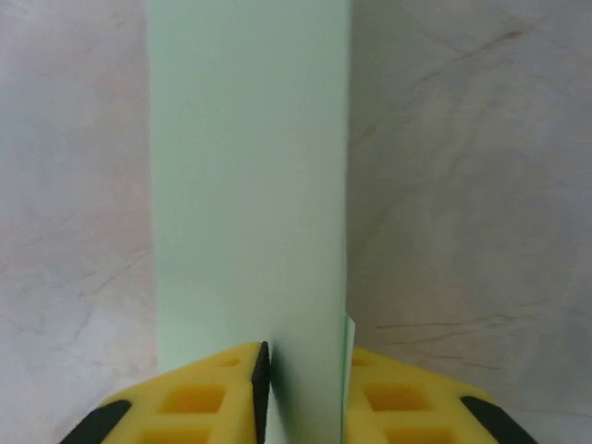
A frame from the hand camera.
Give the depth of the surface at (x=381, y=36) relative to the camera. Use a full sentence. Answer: Looking through the camera, the surface at (x=381, y=36) is about 92 mm away.
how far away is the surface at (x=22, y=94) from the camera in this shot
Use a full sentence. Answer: The photo places the surface at (x=22, y=94) at a depth of 167 mm.
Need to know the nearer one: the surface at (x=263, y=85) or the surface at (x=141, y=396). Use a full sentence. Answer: Between the surface at (x=263, y=85) and the surface at (x=141, y=396), the one more in the foreground is the surface at (x=141, y=396).
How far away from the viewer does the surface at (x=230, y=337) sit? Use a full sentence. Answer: From the viewpoint of this photo, the surface at (x=230, y=337) is 110 mm away.
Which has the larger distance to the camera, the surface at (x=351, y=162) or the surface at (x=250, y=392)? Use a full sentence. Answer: Of the surface at (x=351, y=162) and the surface at (x=250, y=392), the one with the larger depth is the surface at (x=351, y=162).
